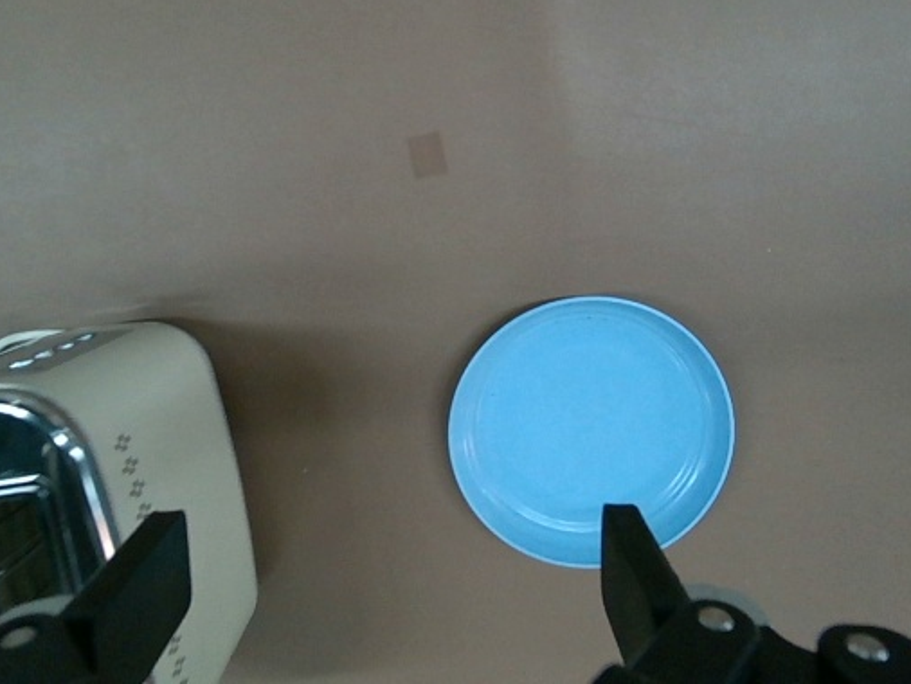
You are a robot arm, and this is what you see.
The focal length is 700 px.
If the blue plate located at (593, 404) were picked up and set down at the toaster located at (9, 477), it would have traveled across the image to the left.
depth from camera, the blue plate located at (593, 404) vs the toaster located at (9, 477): farther
